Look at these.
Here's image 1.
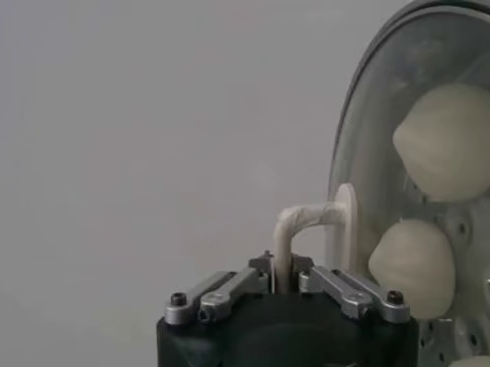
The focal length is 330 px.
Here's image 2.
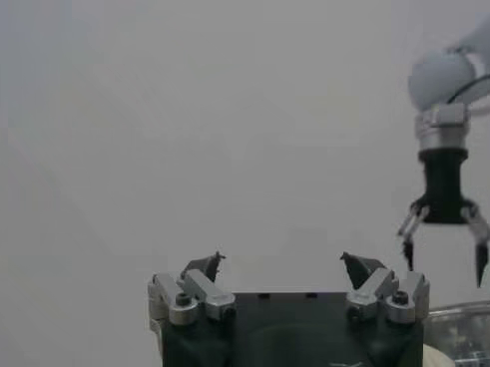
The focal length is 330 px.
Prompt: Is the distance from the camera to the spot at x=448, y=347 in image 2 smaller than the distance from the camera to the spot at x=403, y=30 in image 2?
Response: Yes

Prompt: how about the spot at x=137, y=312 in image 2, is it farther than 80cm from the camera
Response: No

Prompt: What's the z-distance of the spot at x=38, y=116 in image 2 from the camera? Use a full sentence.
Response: From the lens, the spot at x=38, y=116 in image 2 is about 68.2cm away.

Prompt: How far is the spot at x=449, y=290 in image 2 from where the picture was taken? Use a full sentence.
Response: The camera sees the spot at x=449, y=290 in image 2 at a depth of 68.2cm.

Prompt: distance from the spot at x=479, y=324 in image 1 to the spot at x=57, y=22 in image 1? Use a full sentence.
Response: The distance of the spot at x=479, y=324 in image 1 from the spot at x=57, y=22 in image 1 is about 64.5cm.

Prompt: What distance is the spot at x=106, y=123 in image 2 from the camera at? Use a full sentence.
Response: The camera sees the spot at x=106, y=123 in image 2 at a depth of 69.2cm.

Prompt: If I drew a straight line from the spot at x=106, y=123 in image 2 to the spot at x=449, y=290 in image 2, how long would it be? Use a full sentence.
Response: The real-world distance between the spot at x=106, y=123 in image 2 and the spot at x=449, y=290 in image 2 is approximately 81.2cm.

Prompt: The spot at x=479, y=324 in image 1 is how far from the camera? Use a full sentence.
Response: Along the camera's viewing axis, the spot at x=479, y=324 in image 1 is 20.0cm out.

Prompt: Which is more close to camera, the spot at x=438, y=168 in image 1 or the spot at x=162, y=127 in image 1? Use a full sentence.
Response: Of the spot at x=438, y=168 in image 1 and the spot at x=162, y=127 in image 1, the lower depth value goes to the spot at x=438, y=168 in image 1.

